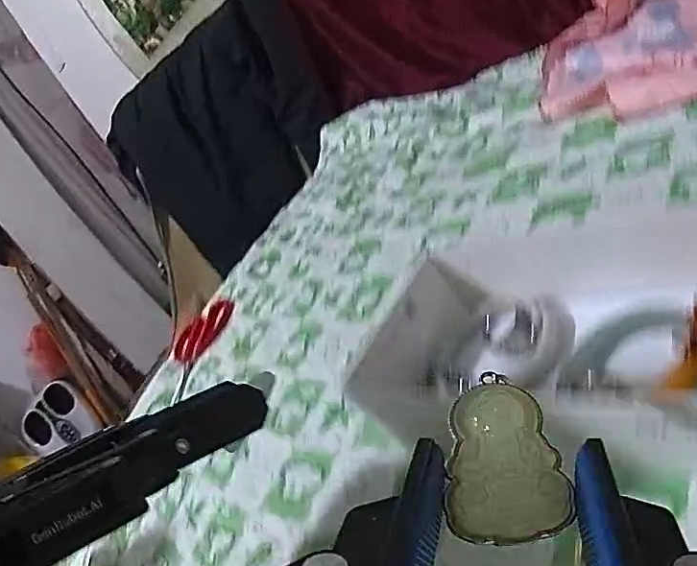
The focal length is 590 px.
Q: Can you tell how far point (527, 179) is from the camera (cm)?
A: 39.6
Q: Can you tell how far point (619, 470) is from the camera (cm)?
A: 18.5
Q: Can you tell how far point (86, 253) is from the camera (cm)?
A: 266.7
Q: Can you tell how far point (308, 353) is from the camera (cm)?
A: 41.8
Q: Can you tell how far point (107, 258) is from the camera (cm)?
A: 272.7
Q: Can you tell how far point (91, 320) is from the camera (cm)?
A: 266.4
